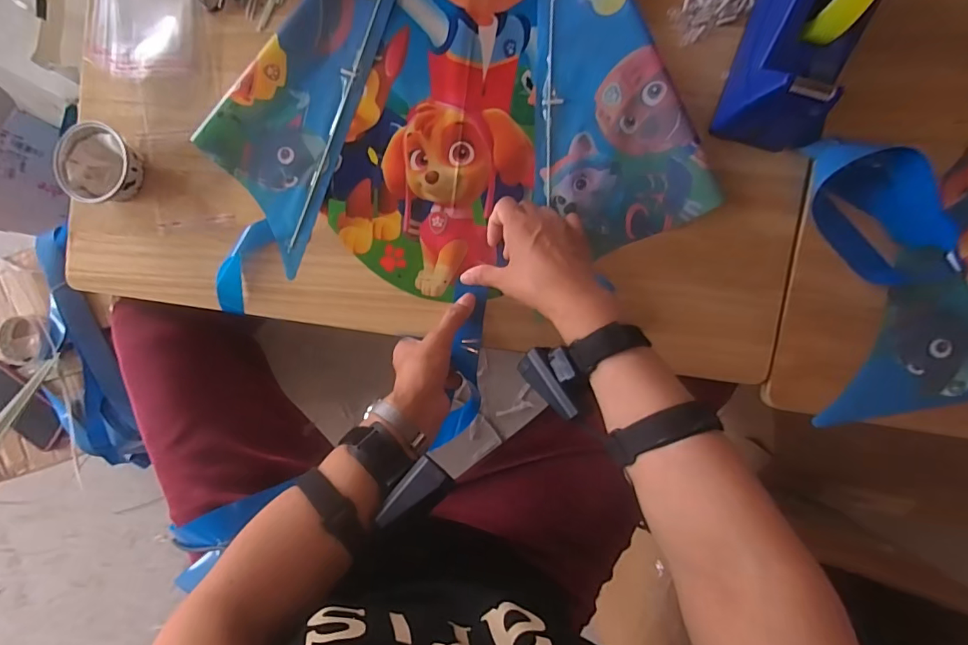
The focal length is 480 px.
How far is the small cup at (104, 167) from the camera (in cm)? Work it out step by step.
Endpoints: (52, 163), (142, 163)
Real size ~ 9.9 cm
Apparent size = 142 - 52 = 90 px
Depth = focal length * real size / apparent size = 480 * 9.9 / 90 = 52.8 cm
